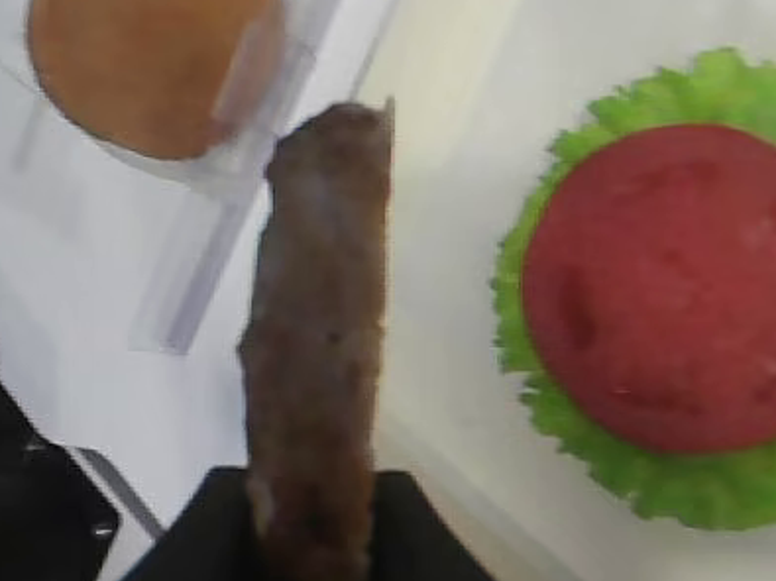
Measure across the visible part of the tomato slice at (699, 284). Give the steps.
Actual span ≈ 8.0 cm
Opposite edges: (699, 126), (699, 452)
Apparent span = 452 - 126 = 326 px
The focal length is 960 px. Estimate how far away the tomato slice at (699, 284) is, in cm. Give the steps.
Depth = focal length · actual span / apparent span = 960 · 8.0 / 326 = 23.6 cm
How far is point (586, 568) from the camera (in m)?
0.280
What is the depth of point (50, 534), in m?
0.459
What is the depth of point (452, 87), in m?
0.321
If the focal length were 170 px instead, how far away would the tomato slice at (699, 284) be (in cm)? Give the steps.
Depth = focal length · actual span / apparent span = 170 · 8.0 / 326 = 4.2 cm
